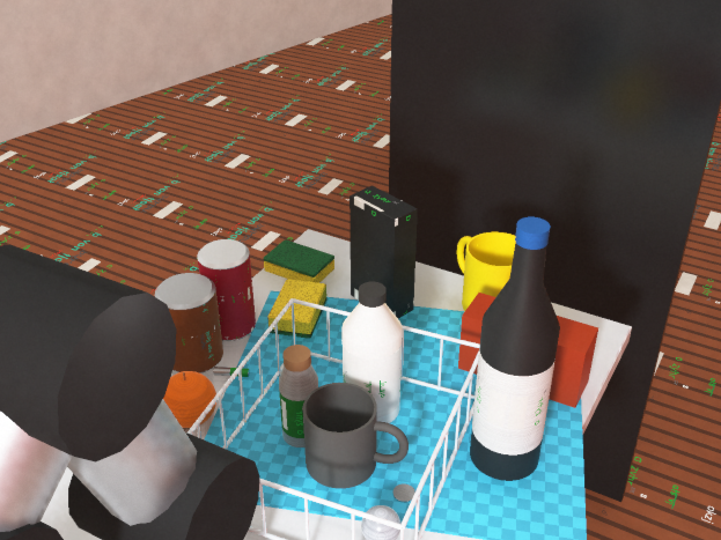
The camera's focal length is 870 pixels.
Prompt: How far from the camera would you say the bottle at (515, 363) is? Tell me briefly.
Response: The bottle at (515, 363) sits about 0.86 m away.

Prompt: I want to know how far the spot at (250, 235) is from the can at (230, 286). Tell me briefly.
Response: ~1.49 m

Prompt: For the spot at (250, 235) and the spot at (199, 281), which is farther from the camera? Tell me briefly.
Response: My answer is the spot at (250, 235).

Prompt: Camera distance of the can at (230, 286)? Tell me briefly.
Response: Its depth is about 1.09 m.

